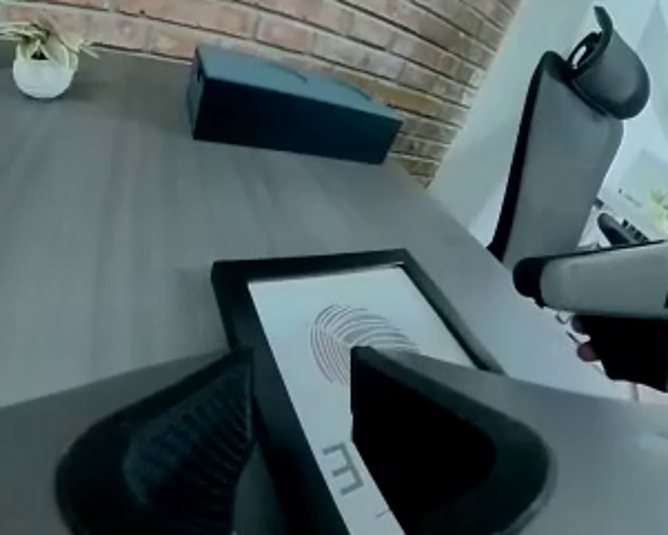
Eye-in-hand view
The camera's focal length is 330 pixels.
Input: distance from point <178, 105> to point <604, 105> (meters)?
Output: 0.848 m
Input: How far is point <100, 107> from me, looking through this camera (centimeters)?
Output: 26.1 cm
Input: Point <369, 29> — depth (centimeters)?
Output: 55.9 cm
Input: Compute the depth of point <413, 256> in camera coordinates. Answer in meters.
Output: 0.286 m
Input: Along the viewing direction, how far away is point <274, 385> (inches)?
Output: 5.8 in
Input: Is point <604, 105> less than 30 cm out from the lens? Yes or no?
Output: No
